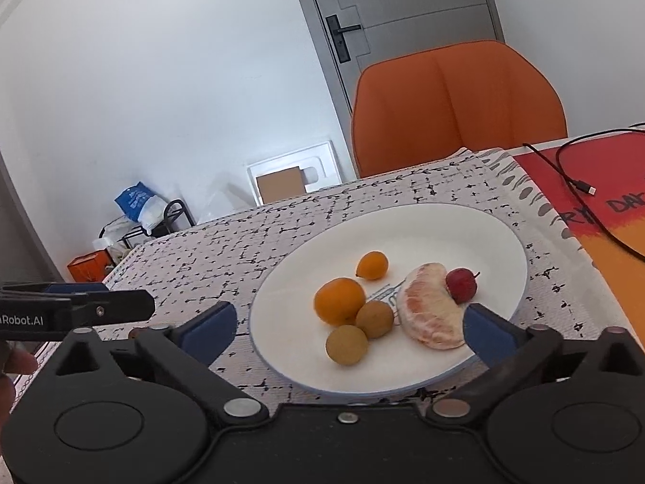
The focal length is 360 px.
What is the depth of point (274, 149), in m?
1.793
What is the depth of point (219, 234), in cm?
53.0
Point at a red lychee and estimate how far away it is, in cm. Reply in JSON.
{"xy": [461, 282], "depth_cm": 23.9}
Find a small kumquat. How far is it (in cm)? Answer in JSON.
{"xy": [371, 264], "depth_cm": 29.8}
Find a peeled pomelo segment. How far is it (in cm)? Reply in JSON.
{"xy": [431, 314], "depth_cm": 22.3}
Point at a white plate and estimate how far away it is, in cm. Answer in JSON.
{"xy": [491, 228], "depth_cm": 26.6}
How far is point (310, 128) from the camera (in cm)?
173.3
